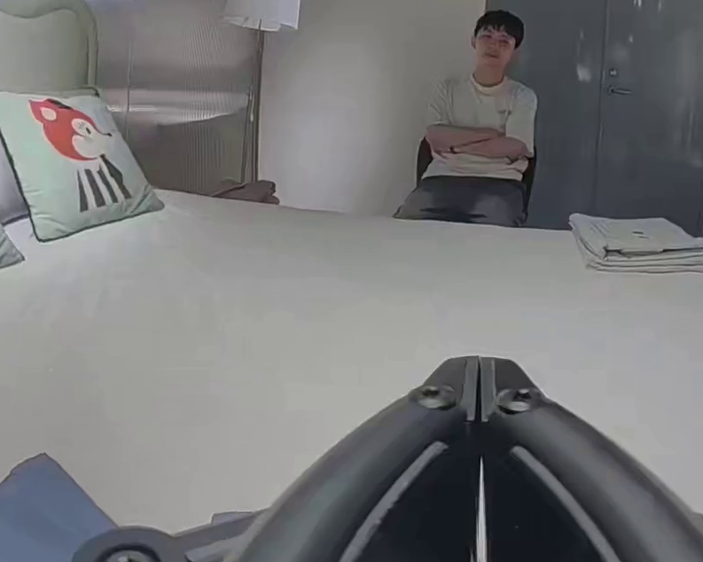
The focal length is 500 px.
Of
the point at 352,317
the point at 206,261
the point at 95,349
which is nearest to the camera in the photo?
the point at 95,349

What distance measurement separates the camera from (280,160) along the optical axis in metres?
3.015

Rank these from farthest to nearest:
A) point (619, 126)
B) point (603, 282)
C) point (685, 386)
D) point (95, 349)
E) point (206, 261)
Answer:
1. point (619, 126)
2. point (206, 261)
3. point (603, 282)
4. point (95, 349)
5. point (685, 386)

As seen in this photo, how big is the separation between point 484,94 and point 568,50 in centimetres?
106.9

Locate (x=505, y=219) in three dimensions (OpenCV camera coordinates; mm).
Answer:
(484, -188, 1534)

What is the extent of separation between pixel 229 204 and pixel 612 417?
1.213 metres

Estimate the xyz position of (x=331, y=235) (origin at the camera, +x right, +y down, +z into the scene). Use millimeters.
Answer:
(-49, -107, 1223)

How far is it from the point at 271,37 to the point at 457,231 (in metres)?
2.172

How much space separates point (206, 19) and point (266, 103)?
2.339 ft

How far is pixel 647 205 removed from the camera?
2.573 meters

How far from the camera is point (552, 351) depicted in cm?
66.2

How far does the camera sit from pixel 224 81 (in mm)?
2595

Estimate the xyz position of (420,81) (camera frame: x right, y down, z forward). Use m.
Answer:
(0.366, -1.118, 2.664)

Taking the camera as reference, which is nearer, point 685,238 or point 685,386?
point 685,386

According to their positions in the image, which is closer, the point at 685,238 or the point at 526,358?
the point at 526,358

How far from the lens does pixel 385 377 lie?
624mm

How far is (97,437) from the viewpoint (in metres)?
0.484

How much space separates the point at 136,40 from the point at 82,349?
5.677 ft

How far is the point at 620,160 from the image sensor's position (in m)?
2.524

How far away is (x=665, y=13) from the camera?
2152mm

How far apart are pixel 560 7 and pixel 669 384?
8.344 ft

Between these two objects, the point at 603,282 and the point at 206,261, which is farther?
the point at 206,261

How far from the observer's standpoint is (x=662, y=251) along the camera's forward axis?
0.921m
